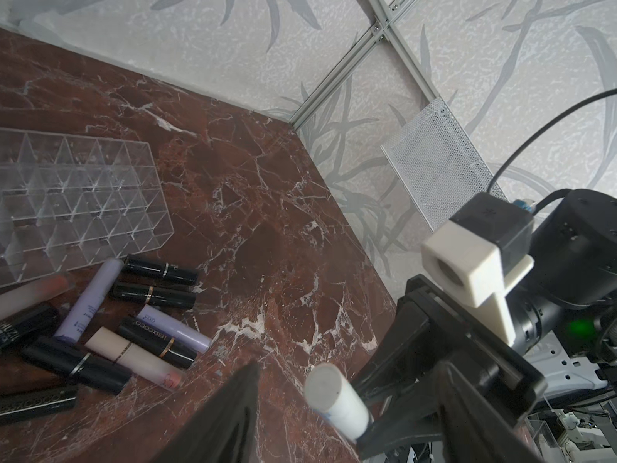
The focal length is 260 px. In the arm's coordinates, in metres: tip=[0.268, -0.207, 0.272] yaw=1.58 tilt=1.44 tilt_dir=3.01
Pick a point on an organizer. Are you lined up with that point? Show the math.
Organizer: pixel (72, 205)
Going straight down, the gripper lands: below the image
Error right in the image ~ -0.158 m
Error up in the image ~ 0.177 m
Image right, in the arm's axes = (cos(yaw), sin(yaw)) = (cos(1.58), sin(1.58)) = (-0.009, 1.000)
Image up, in the arm's axes = (-sin(yaw), cos(yaw)) = (-1.000, -0.009)
Move = error right * image right + error up * image up = -0.158 * (-0.009, 1.000) + 0.177 * (-1.000, -0.009) = (-0.176, -0.160) m
Goal = tip + move = (0.268, -0.207) + (-0.176, -0.160) = (0.092, -0.367) m
Distance to move = sqrt((-0.176)**2 + (-0.160)**2) = 0.238 m
Lined up (within 0.02 m)? 0.238 >= 0.02, so no
